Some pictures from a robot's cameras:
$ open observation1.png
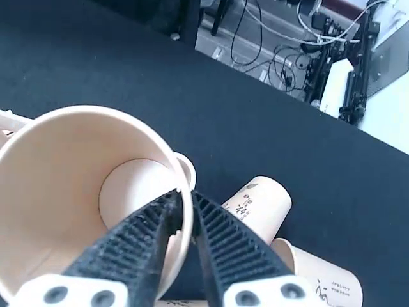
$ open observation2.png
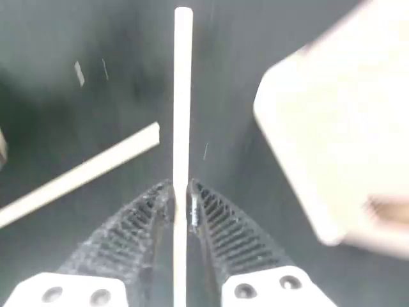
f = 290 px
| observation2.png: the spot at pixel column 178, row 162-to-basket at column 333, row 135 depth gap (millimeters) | 50 |
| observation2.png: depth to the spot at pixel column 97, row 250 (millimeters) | 90 |
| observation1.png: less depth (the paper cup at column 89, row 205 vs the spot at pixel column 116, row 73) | paper cup at column 89, row 205 |
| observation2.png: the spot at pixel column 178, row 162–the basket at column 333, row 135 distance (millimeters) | 107 |
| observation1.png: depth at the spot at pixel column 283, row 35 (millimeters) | 1356 |
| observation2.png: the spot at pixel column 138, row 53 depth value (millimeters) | 215 |
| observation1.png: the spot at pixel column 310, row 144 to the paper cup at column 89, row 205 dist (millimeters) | 317 |
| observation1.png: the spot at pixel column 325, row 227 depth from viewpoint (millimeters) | 367 |
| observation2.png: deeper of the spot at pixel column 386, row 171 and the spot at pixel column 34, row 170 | spot at pixel column 34, row 170 |
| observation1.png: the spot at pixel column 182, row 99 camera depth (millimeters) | 390 |
